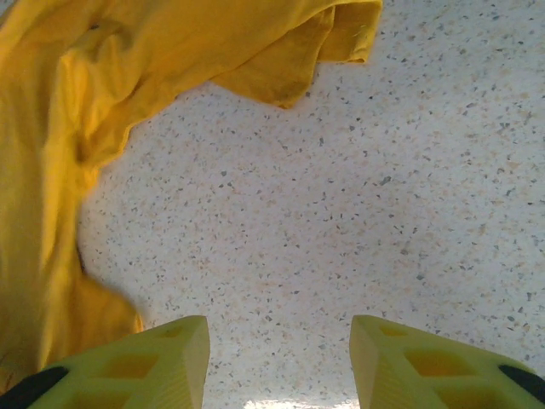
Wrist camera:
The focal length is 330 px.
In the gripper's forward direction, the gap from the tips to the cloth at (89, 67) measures 19 cm.
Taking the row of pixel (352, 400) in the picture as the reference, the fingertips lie above it.
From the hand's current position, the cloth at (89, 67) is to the left.
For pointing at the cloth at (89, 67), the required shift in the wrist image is up.
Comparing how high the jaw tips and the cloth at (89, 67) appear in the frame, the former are lower.
